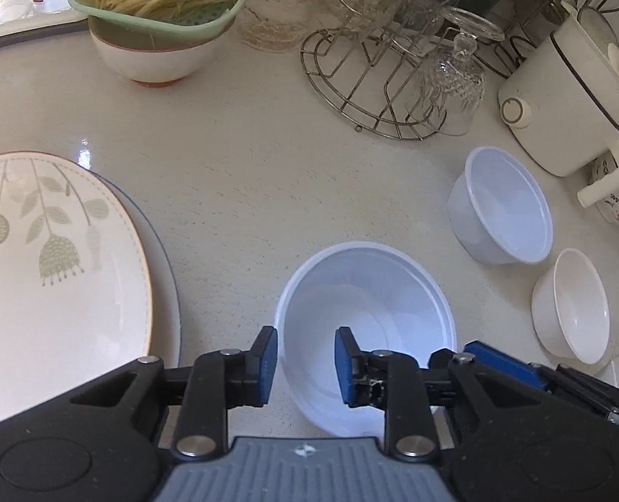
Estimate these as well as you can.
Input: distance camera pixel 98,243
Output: around 7.2 inches
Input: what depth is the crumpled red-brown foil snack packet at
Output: The camera can't see the crumpled red-brown foil snack packet from here.
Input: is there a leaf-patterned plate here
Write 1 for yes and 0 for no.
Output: 1
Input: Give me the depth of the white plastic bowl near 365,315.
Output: around 9.1 inches
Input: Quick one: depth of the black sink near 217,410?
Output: No black sink in view, so I can't say.
